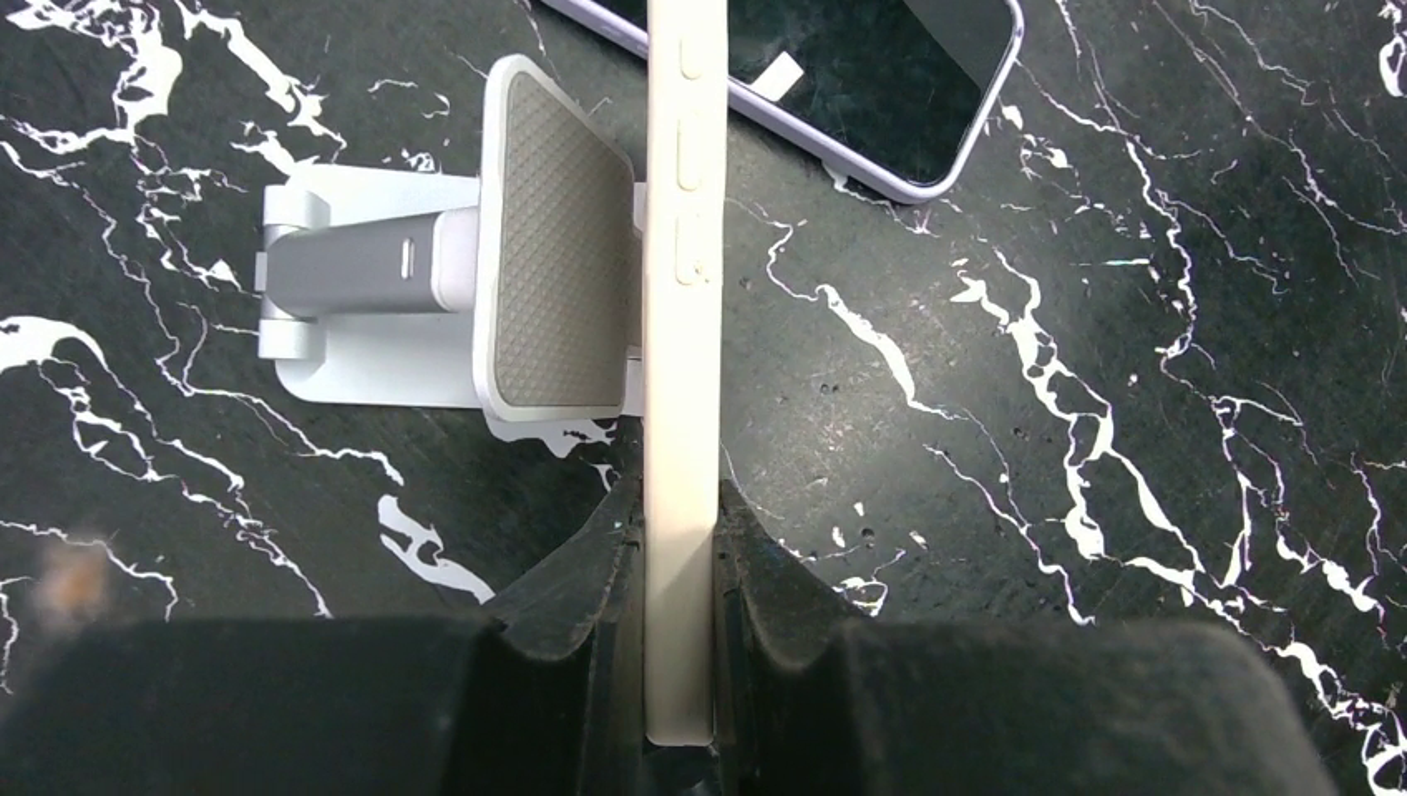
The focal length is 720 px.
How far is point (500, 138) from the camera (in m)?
0.121
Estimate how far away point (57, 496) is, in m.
0.195
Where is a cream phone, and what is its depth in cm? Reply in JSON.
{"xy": [686, 158], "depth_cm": 10.7}
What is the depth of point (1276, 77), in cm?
26.1
